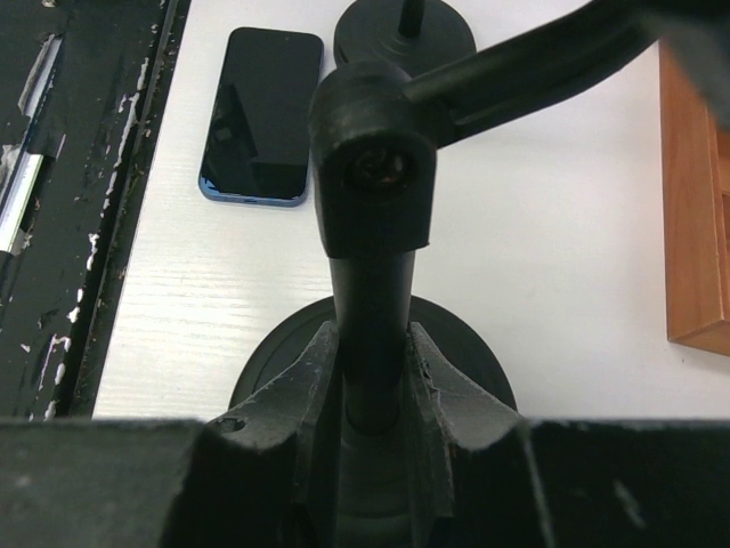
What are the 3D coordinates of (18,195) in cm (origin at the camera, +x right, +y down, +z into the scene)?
(-21.6, -4.9, 31.3)

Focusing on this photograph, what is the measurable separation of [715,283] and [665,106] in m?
0.18

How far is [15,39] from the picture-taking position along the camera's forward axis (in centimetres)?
35.5

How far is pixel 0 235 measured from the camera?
0.30m

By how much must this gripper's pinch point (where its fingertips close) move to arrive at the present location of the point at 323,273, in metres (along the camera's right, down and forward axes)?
(-0.029, -0.018, 0.163)

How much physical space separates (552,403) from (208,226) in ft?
0.79

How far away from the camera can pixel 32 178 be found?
31.9cm

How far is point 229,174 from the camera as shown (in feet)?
1.07

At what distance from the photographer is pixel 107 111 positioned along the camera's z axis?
13.56 inches

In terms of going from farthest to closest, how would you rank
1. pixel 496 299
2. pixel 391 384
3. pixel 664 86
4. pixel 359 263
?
pixel 664 86 > pixel 496 299 > pixel 391 384 > pixel 359 263

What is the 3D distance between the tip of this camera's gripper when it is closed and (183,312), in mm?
184

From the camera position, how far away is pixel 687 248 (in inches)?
12.49

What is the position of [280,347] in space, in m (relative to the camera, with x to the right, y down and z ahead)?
(-0.034, 0.030, 0.202)

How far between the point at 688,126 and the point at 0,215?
464mm

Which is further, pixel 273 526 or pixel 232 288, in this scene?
pixel 232 288

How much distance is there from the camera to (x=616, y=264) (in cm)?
33.4

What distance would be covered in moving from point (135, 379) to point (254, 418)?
0.762 feet

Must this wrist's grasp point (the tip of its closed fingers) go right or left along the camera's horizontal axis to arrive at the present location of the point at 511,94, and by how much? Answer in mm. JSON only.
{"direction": "right", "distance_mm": 17}

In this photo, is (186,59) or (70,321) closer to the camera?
(70,321)

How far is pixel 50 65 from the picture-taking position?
35.0 centimetres

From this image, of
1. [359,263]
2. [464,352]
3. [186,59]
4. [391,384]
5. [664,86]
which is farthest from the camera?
[664,86]

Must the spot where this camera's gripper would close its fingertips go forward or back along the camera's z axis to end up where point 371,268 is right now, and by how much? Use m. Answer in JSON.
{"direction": "back", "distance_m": 0.058}

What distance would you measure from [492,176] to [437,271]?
3.45 inches

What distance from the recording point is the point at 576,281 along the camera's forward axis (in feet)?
1.07

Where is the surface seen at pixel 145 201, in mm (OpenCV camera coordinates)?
(-141, -47, 322)

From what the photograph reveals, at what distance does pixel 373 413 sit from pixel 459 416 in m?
0.06
